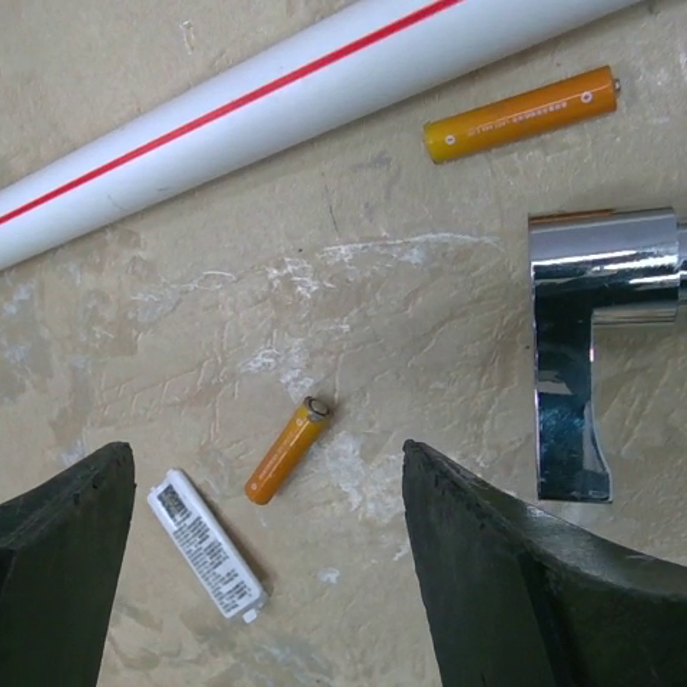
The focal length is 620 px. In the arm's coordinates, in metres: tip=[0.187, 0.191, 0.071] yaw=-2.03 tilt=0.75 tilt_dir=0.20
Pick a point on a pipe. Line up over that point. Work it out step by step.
Pipe: at (390, 46)
Going straight down, the gripper lands at: (353, 400)
Offset right in the picture ≈ 0.018 m
Offset up in the picture ≈ 0.094 m
Picture right, in the arm's axes = (cos(yaw), sin(yaw)) = (cos(-2.03), sin(-2.03)) = (-0.443, -0.896)
Picture up, in the arm's axes = (-sin(yaw), cos(yaw)) = (0.896, -0.443)
Move = offset right × picture right + offset up × picture up = 0.018 × (-0.443, -0.896) + 0.094 × (0.896, -0.443) = (0.076, -0.058) m
Target = tip + move = (0.187, 0.191) + (0.076, -0.058) = (0.263, 0.133) m
Distance to move = √(0.076² + (-0.058)²) = 0.096 m
Lined up before the move (within 0.02 m)? 0.096 ≥ 0.02, so no
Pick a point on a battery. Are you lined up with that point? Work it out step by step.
Battery: at (571, 100)
Going straight down, the gripper lands at: (353, 400)
Offset right in the picture ≈ 0.055 m
Offset up in the picture ≈ 0.082 m
Picture right, in the arm's axes = (cos(yaw), sin(yaw)) = (cos(-2.03), sin(-2.03)) = (-0.443, -0.896)
Picture up, in the arm's axes = (-sin(yaw), cos(yaw)) = (0.896, -0.443)
Move = offset right × picture right + offset up × picture up = 0.055 × (-0.443, -0.896) + 0.082 × (0.896, -0.443) = (0.049, -0.086) m
Target = tip + move = (0.187, 0.191) + (0.049, -0.086) = (0.236, 0.105) m
Distance to move = √(0.049² + (-0.086)²) = 0.099 m
Lined up (within 0.02 m)? 0.099 ≥ 0.02, so no
